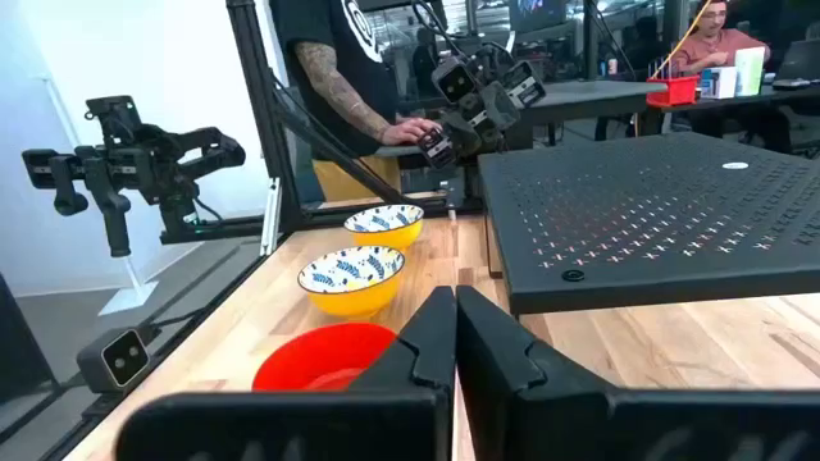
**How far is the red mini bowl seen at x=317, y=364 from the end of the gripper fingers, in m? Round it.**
~0.30 m.

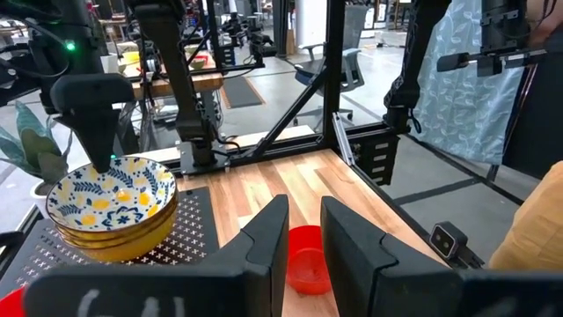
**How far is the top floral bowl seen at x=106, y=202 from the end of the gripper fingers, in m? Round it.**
~0.32 m.

